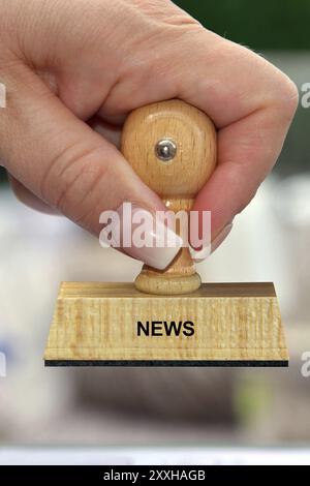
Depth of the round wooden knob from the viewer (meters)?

Approx. 0.348 m

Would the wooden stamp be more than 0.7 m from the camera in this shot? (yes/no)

No

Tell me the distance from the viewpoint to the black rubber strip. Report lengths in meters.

Approx. 0.350 m

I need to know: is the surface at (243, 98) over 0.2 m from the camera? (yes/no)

Yes

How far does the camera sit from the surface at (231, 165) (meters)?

Approx. 0.350 m

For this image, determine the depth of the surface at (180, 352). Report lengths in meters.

Approx. 0.350 m

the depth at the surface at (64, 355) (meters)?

Approx. 0.353 m

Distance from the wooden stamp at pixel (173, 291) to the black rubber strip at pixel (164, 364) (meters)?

Approx. 0.023 m

